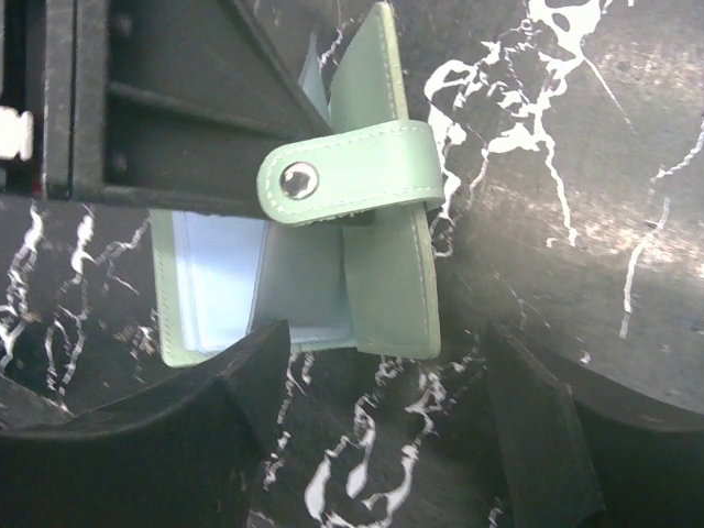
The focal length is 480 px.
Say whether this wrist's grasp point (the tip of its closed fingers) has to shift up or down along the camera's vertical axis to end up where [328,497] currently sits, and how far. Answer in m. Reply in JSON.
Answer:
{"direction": "down", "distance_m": 0.080}

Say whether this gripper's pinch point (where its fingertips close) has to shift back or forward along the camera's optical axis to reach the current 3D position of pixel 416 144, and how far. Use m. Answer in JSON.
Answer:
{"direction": "back", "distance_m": 0.026}

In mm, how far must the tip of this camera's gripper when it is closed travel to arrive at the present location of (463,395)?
61

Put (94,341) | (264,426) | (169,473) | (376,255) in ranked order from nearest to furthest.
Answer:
(169,473) < (264,426) < (376,255) < (94,341)

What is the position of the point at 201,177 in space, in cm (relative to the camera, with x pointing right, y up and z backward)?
(-3.7, 2.2, -12.3)

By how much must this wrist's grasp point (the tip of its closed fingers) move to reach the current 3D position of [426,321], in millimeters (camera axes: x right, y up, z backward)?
(10, 4, 14)

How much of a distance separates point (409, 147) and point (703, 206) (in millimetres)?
121

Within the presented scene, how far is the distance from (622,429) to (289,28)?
8.59 inches

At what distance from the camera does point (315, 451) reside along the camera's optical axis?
0.208 metres

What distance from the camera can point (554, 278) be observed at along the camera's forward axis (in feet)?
0.587

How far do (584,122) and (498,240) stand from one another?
56mm

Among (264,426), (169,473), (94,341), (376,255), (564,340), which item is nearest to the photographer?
(169,473)

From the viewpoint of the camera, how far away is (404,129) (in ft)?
0.398

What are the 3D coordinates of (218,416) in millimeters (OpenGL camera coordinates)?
(-25, -28, -90)

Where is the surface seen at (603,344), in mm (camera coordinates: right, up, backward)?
(95, -31, -172)

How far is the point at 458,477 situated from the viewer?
18.8cm

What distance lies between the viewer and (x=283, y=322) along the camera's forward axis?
146 millimetres

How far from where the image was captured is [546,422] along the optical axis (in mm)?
87

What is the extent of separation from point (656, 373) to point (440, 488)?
0.311ft

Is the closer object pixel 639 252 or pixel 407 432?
pixel 639 252

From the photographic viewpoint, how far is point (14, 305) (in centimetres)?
26.9

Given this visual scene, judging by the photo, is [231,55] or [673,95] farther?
[673,95]

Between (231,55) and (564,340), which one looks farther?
(564,340)

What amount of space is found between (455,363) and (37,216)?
231mm

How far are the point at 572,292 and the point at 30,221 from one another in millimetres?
274

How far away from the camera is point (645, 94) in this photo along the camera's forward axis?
0.561ft

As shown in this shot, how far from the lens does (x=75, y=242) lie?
10.13 inches
